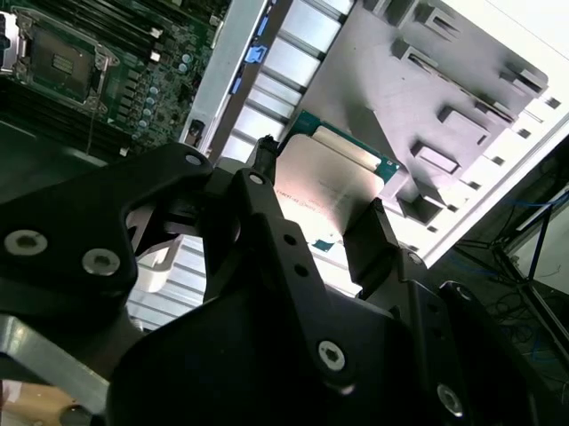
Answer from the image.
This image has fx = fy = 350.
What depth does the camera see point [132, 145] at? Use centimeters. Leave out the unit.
39.6
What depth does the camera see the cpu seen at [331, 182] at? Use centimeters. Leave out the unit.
14.7
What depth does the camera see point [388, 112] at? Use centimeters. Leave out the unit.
38.4
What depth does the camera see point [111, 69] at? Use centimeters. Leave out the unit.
35.0
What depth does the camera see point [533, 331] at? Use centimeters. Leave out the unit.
175.9
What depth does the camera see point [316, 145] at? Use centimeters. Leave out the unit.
14.3
